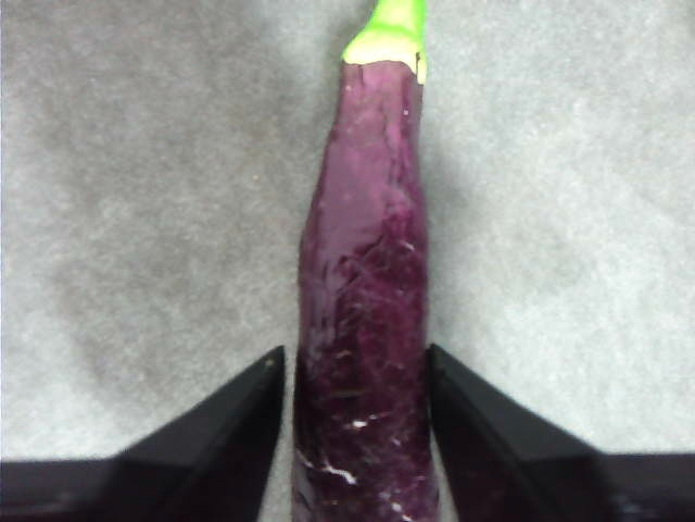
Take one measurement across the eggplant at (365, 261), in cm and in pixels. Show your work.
Physical size ~ 2.9 cm
Opposite edges: (299, 261), (426, 261)
Apparent size = 426 - 299 = 127 px
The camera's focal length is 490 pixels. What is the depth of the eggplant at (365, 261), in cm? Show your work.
Depth = focal length * physical size / apparent size = 490 * 2.9 / 127 = 11.2 cm
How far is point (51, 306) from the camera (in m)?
0.154
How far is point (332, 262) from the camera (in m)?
0.109
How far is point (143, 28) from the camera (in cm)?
14.9
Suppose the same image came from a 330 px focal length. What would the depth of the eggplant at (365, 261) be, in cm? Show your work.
Depth = focal length * physical size / apparent size = 330 * 2.9 / 127 = 7.5 cm
